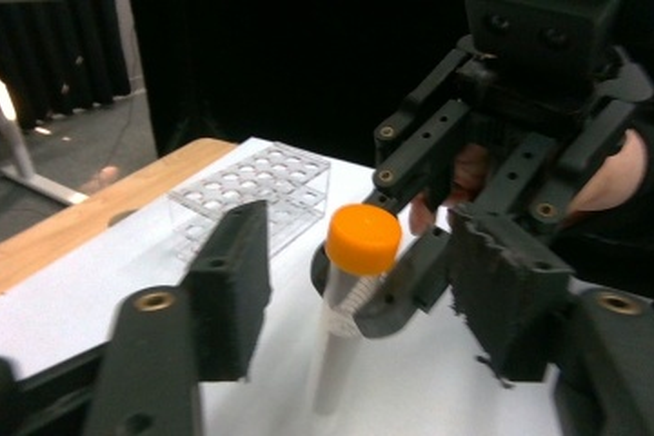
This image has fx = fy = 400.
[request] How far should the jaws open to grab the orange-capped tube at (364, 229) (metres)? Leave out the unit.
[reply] 0.019
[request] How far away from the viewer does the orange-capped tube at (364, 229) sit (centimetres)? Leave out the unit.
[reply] 11.3
